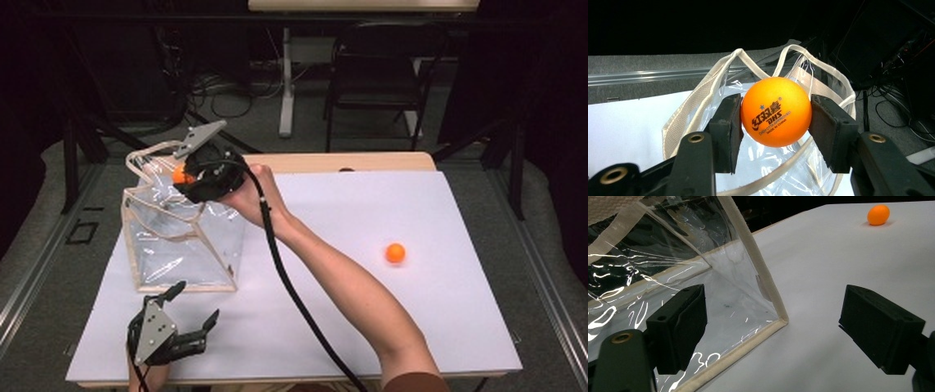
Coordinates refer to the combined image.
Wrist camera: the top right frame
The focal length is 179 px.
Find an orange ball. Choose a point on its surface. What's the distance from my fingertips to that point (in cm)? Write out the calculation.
Where the fingertips would meet: at (775, 108), depth ≈ 11.2 cm
Orange ball: at (776, 111), depth ≈ 8.4 cm
Forward = object depth − fingertip depth = 8.4 − 11.2 = -2.8 cm
Right of the fingertips ≈ -0.2 cm
Down from the fingertips ≈ 0.0 cm
Straight-line distance = √(forward² + right² + down²) = √((-2.8)² + (-0.2)² + 0.0²) = 2.8 cm
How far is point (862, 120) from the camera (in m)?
1.362
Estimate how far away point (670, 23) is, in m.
1.063
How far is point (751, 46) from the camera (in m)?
1.406
